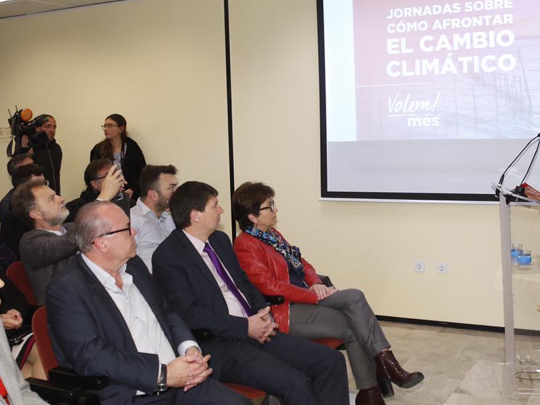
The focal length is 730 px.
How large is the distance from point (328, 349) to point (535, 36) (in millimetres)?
3069

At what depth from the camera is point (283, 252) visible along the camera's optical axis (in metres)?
4.06

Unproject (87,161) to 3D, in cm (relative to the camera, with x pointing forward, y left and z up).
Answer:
(745, 185, 43)

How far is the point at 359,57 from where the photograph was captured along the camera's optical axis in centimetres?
588

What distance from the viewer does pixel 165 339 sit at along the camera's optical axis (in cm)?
299

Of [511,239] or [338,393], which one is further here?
[511,239]

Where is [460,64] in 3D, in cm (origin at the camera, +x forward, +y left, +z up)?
(546, -145, 105)

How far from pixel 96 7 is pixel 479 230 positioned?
4306 mm

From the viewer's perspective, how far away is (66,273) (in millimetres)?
2753

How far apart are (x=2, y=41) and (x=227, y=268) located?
5.48 metres

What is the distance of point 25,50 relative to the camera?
304 inches

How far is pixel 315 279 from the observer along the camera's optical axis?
13.9 feet

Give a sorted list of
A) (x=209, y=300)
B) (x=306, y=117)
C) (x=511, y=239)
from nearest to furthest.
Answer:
(x=209, y=300)
(x=511, y=239)
(x=306, y=117)

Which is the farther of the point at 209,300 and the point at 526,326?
the point at 526,326

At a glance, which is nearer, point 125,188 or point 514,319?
point 514,319

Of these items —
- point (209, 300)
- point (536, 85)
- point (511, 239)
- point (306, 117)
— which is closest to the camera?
point (209, 300)

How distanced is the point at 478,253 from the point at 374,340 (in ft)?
6.37

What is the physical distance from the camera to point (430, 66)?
5599 millimetres

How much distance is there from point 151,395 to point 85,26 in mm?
5350

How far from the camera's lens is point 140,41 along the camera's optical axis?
6971 millimetres

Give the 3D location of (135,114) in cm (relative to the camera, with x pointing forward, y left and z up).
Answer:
(712, 131, 86)

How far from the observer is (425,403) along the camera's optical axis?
4.12m

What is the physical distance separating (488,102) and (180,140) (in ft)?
9.52
